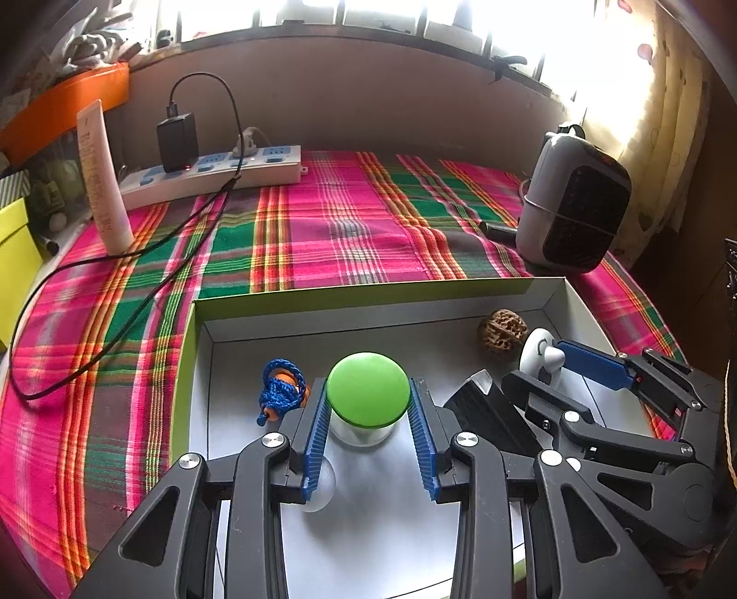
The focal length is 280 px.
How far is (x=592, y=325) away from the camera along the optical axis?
0.15m

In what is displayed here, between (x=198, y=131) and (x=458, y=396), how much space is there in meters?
0.52

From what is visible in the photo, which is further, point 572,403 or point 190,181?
point 190,181

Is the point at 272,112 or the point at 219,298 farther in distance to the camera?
the point at 272,112

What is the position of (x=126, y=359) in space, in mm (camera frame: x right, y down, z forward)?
(-148, 28, 126)

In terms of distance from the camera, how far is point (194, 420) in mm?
99

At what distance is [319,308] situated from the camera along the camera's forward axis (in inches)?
5.59

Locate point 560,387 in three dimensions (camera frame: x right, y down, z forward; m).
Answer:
(0.126, 0.049, 0.152)

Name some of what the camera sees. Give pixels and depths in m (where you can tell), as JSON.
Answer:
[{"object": "power strip", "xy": [212, 175], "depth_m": 0.247}, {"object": "green lid", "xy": [367, 390], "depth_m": 0.107}, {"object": "white tube", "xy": [102, 180]}, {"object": "walnut", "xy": [502, 332], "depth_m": 0.146}, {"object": "clear cap", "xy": [321, 488]}]

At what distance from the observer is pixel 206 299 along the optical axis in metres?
0.12

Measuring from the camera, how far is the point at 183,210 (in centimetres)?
23.6

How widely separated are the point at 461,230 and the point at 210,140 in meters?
0.43

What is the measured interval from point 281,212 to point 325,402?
0.20m

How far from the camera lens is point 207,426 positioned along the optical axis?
112 mm

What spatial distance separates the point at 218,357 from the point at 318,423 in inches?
3.22

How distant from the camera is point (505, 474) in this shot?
6.0cm

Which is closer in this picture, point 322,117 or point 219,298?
point 219,298

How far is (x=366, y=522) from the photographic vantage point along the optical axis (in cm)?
9.7
